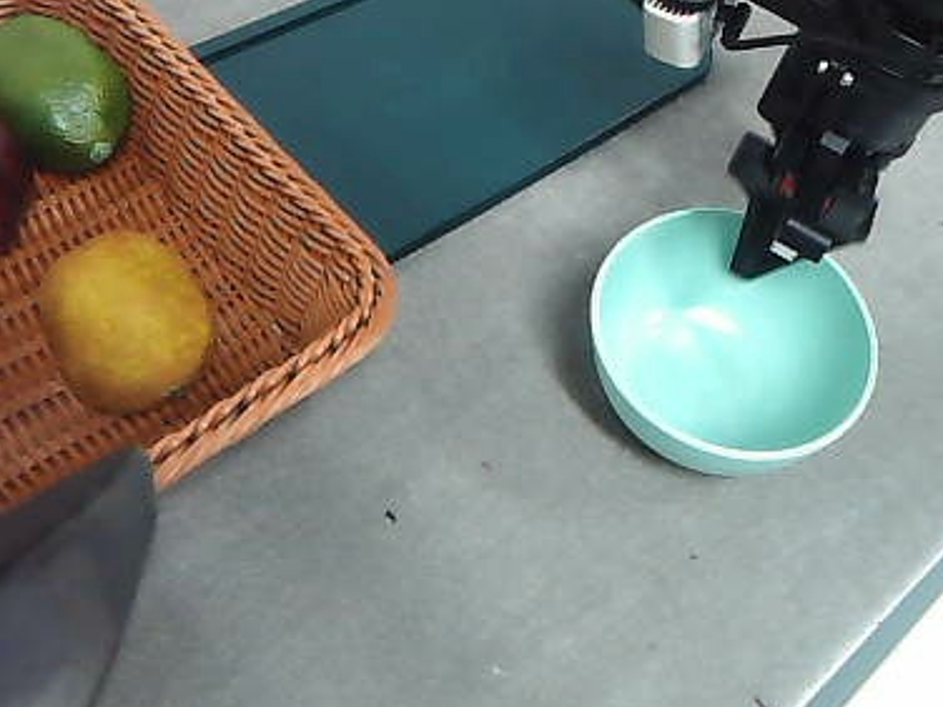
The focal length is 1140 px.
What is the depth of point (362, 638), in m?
0.42
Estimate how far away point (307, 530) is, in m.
0.44
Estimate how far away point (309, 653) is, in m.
0.41
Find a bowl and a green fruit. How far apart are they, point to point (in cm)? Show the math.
Bowl: at (738, 374), depth ≈ 50.8 cm
Green fruit: at (41, 73), depth ≈ 48.0 cm
Difference across the image ≈ 32.5 cm
Depth difference = 50.8 - 48.0 = 2.8 cm
Straight-line distance = sqrt(difference across the image^2 + depth difference^2) = sqrt(32.5^2 + 2.8^2) = 32.6 cm
